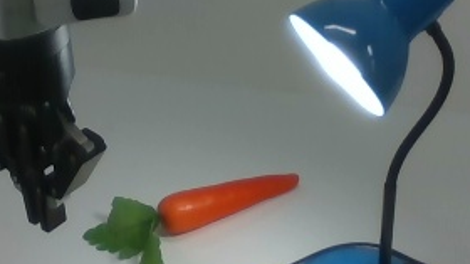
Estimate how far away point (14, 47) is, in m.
0.675
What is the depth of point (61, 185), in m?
0.735
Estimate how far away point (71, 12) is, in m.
0.664
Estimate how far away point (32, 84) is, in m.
0.688
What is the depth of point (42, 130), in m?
0.719
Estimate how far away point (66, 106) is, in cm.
71.5
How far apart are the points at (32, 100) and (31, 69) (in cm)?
2.3
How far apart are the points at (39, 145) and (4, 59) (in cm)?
8.2
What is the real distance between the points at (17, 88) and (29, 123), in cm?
4.1
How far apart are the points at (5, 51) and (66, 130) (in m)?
0.075
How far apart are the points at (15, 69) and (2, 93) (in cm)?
2.1
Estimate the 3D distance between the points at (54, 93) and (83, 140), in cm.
3.9
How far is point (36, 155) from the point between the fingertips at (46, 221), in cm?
8.2
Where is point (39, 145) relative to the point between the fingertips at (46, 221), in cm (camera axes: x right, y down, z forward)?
0.3, -6.0, -6.5
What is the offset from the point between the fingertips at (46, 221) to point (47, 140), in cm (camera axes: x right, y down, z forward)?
1.0, -6.4, -7.4
